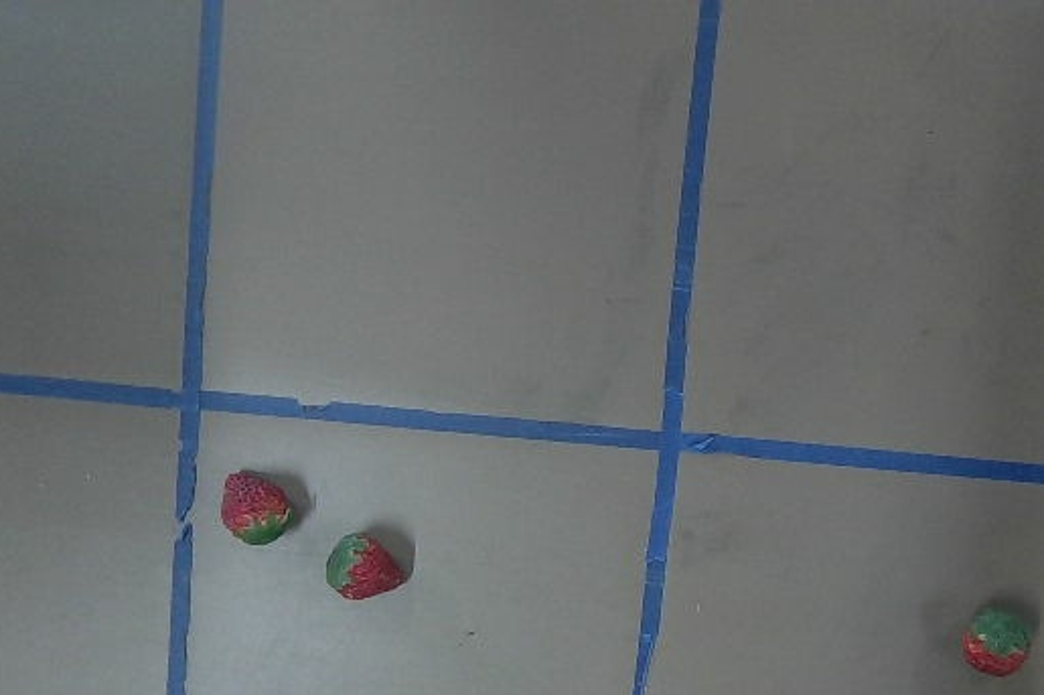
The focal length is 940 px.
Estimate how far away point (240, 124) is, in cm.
46.4
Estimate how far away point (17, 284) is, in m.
0.471
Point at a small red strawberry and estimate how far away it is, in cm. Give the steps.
Location: (256, 505)
Edges: (223, 495), (285, 526)
Size in pixels = sqrt((285 - 223)^2 + (526 - 495)^2) = 69 px
Real size ≈ 3.3 cm
Distance from the camera = focal length * real size / size in pixels = 940 * 3.3 / 69 = 45.0 cm
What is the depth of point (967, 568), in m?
0.492
